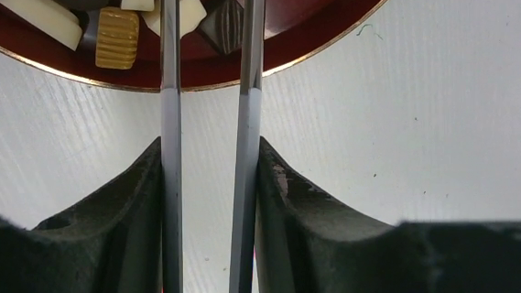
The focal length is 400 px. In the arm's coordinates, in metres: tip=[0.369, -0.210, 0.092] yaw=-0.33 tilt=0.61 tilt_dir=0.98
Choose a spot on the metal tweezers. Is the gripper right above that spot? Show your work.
Metal tweezers: at (248, 120)
Spot straight below the gripper: (192, 98)
Error right in the image ≈ 0.004 m
Error up in the image ≈ 0.022 m (measured parallel to the ground, though from here the point appears below the landing spot)
Image right, in the arm's axes = (cos(yaw), sin(yaw)) = (cos(-0.33), sin(-0.33)) = (0.946, -0.324)
Image up, in the arm's axes = (-sin(yaw), cos(yaw)) = (0.324, 0.946)
Move = error right × image right + error up × image up = 0.004 × (0.946, -0.324) + 0.022 × (0.324, 0.946) = (0.011, 0.020) m
New position = tip + move = (0.369, -0.210) + (0.011, 0.020) = (0.380, -0.190) m
Distance to move = √(0.011² + 0.020²) = 0.023 m
Lined up (within 0.02 m)? 0.023 ≥ 0.02, so no
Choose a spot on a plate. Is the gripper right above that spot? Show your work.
Plate: at (310, 19)
Spot straight below the gripper: (192, 98)
Error right in the image ≈ 0.068 m
Error up in the image ≈ 0.036 m
Image right, in the arm's axes = (cos(yaw), sin(yaw)) = (cos(-0.33), sin(-0.33)) = (0.946, -0.324)
Image up, in the arm's axes = (-sin(yaw), cos(yaw)) = (0.324, 0.946)
Move = error right × image right + error up × image up = 0.068 × (0.946, -0.324) + 0.036 × (0.324, 0.946) = (0.076, 0.012) m
New position = tip + move = (0.369, -0.210) + (0.076, 0.012) = (0.445, -0.198) m
Distance to move = √(0.076² + 0.012²) = 0.077 m
Lined up (within 0.02 m)? 0.077 ≥ 0.02, so no
